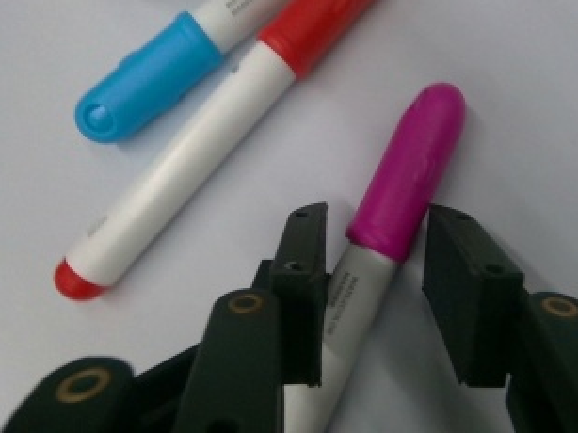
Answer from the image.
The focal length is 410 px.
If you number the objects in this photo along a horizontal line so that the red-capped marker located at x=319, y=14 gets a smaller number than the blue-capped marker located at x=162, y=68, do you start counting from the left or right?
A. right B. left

A. right

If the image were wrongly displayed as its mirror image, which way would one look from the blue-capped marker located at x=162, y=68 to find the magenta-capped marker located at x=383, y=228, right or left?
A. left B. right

A. left

